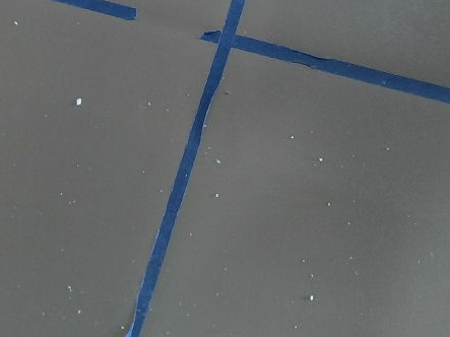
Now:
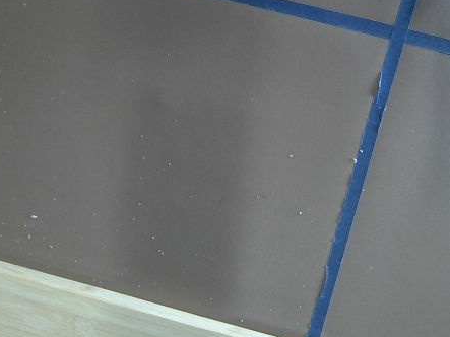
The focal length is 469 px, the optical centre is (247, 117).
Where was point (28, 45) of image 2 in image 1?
[388, 195]
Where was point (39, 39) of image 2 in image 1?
[402, 188]
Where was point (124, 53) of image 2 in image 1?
out of view
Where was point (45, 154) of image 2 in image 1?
[404, 330]
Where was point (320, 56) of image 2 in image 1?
out of view
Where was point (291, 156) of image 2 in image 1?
out of view
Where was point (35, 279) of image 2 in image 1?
out of view
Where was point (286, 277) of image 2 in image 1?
out of view
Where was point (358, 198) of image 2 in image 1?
out of view
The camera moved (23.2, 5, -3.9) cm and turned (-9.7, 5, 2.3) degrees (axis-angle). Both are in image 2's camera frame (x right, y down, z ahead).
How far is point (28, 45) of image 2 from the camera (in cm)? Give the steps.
In image 1: (388, 195)
Lens distortion: small
With the camera's turn undone = (388, 195) rotated by (9.7, -5, -2.3) degrees = (344, 109)
Disparity in x = 344 - 28 = 316 px
Pixels from centre = 344 - 247 = 97 px
Depth = (focal length * move right - pixels from centre * move ahead) / disparity = (469 * 23.2 - 97 * (-3.9)) / 316 = (10880.8 - (-378.3)) / 316 = 11259.1 / 316 = 35.6 cm
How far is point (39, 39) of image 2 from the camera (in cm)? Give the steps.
In image 1: (402, 188)
Lens distortion: small
With the camera's turn undone = (402, 188) rotated by (9.7, -5, -2.3) degrees = (357, 102)
Disparity in x = 357 - 39 = 318 px
Pixels from centre = 357 - 247 = 110 px
Depth = (focal length * move right - pixels from centre * move ahead) / disparity = (469 * 23.2 - 110 * (-3.9)) / 318 = (10880.8 - (-429)) / 318 = 11309.8 / 318 = 35.6 cm
